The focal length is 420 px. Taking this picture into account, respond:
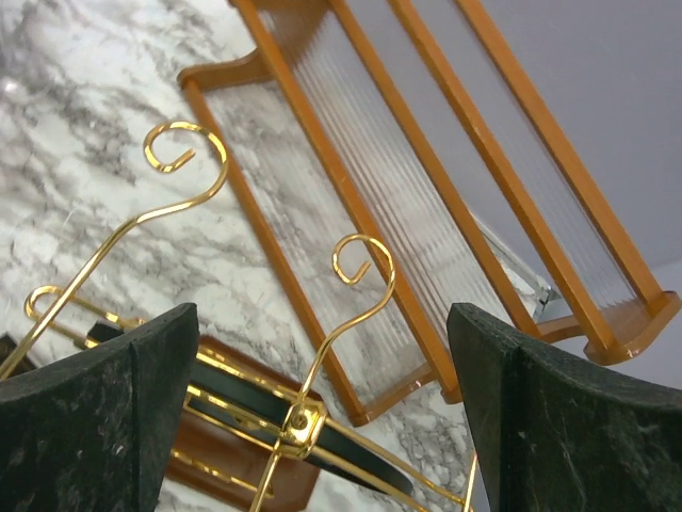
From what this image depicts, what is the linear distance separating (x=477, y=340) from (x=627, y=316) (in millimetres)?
277

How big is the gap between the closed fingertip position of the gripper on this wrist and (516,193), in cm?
22.2

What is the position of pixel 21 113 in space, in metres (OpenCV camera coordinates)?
(-0.361, -0.162, 0.465)

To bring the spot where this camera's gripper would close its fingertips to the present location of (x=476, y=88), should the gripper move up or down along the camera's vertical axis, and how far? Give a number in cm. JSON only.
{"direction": "up", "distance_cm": 16.9}

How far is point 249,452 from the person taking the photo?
43.7 cm

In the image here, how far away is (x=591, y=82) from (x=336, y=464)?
1.699 feet

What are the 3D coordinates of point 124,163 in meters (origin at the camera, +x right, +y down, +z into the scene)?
(-0.260, -0.112, 0.494)

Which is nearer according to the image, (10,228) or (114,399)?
(114,399)

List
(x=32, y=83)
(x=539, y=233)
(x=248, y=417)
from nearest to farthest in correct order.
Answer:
(x=248, y=417) → (x=539, y=233) → (x=32, y=83)

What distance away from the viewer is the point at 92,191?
18.45 inches

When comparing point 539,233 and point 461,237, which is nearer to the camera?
point 539,233

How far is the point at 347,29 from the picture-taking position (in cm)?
50.1

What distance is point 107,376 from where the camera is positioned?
0.088 metres

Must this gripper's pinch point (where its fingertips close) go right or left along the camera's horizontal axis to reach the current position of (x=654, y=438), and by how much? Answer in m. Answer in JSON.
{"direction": "right", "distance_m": 0.047}

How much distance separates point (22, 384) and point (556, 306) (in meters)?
0.784

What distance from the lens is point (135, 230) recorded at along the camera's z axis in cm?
47.4

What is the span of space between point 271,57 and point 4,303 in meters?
0.358

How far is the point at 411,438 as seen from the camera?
0.526 metres

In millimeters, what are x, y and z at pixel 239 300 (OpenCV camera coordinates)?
(-123, 50, 496)

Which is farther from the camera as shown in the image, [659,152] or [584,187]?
[659,152]

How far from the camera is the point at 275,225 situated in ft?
1.802

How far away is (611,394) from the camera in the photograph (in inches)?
2.63

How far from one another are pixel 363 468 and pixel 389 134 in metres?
0.538

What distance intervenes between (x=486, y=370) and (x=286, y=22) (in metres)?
0.529

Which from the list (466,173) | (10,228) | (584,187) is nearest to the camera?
(584,187)

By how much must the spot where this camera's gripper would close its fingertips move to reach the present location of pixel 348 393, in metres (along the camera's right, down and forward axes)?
(0.014, 0.138, 0.337)

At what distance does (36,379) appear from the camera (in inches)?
3.21
